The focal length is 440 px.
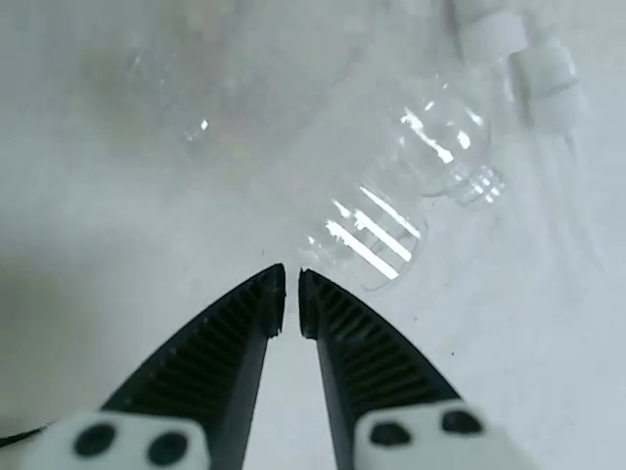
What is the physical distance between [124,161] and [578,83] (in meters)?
0.198

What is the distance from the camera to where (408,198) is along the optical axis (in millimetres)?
196

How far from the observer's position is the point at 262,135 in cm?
17.3

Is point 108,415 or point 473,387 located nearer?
point 108,415

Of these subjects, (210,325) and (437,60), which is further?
(437,60)

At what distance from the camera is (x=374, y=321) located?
113 millimetres

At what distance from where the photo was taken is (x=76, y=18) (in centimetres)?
15.3

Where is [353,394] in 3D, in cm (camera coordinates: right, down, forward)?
(0.6, 3.2, 8.8)

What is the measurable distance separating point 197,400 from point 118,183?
0.107 meters

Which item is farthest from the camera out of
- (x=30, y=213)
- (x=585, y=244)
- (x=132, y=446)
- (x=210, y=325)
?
(x=585, y=244)

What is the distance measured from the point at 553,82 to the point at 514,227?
0.068 metres

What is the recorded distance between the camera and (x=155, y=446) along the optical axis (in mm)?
71

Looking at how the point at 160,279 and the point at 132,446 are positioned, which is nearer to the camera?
the point at 132,446

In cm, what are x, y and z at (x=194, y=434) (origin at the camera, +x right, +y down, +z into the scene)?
(-2.1, 3.3, 7.3)

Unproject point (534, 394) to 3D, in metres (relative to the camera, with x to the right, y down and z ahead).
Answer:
(0.116, 0.087, 0.243)

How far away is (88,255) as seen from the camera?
0.544 ft

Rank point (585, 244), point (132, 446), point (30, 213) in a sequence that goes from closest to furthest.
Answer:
point (132, 446), point (30, 213), point (585, 244)

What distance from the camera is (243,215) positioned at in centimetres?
17.5

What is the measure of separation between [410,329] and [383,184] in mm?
74

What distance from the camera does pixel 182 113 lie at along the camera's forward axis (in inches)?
6.52

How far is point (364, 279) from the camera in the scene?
0.207 m

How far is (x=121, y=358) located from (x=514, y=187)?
18.8cm

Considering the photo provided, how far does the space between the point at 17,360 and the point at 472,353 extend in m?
0.203
